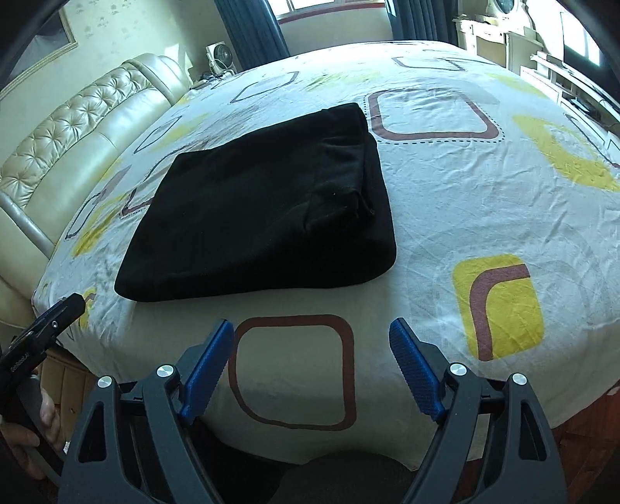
[request] Depth reading at the sheet at pixel (446,194), in centimetres? Leave out the unit.
[reply] 22.5
[request] What is the distance between the camera and the spot at pixel (342,212), in centimetres? Leave out the unit.
[reply] 16.7
[request] Which is farther from the spot the photo was taken from, the spot at pixel (291,287) or the spot at pixel (335,416)?
[reply] spot at pixel (291,287)
[request] what is distance of the spot at pixel (236,179) to the camera
Use centimetres. Leave out the unit.
[reply] 24.6
